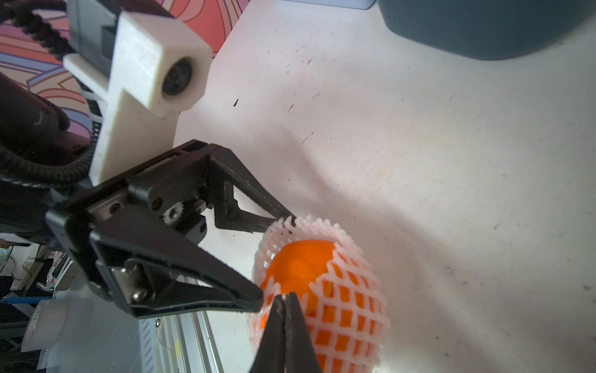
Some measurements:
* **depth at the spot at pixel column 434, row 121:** 0.16 metres.
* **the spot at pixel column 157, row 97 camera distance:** 0.10 metres.
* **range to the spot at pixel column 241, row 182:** 0.15 metres.
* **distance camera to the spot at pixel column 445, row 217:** 0.14 metres.
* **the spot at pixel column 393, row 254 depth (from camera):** 0.15 metres.
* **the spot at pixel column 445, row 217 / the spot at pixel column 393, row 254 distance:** 0.04 metres.
